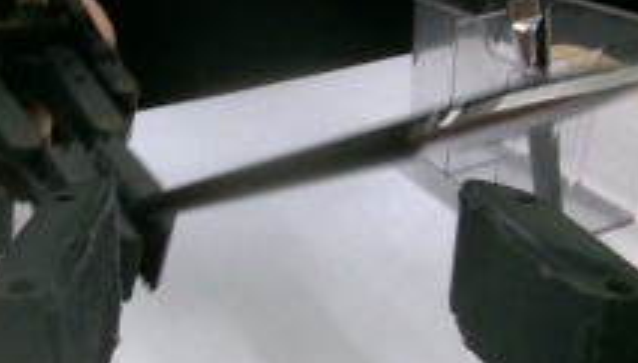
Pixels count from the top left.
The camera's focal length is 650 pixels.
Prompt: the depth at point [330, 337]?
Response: 28.5 centimetres or so.

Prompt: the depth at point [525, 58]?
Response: 32.8 centimetres or so.

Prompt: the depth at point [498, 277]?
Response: 9.3 centimetres or so.

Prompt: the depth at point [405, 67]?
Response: 56.8 centimetres or so.

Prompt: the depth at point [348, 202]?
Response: 38.1 centimetres or so.

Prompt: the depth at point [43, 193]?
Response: 16.5 centimetres or so.

